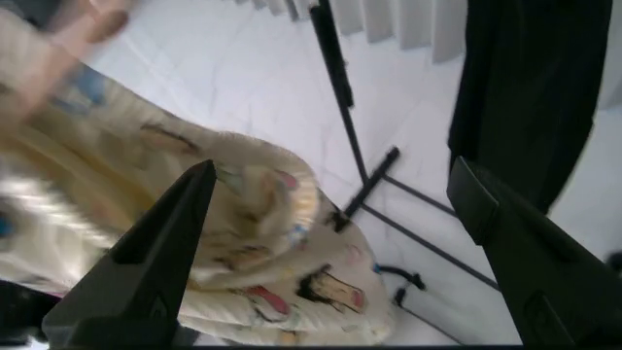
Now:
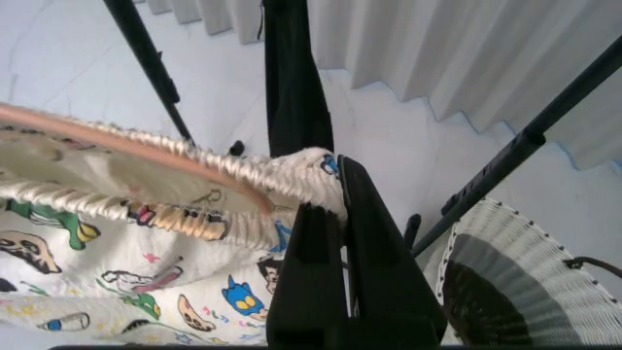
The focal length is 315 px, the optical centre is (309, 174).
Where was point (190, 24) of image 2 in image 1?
[352, 35]
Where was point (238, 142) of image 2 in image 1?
[394, 148]
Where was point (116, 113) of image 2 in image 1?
[284, 117]
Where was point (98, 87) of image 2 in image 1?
[272, 95]
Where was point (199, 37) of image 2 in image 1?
[361, 46]
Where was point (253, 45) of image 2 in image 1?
[413, 50]
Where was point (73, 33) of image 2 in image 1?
[255, 50]
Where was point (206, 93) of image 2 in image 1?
[364, 100]
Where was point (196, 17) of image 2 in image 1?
[358, 27]
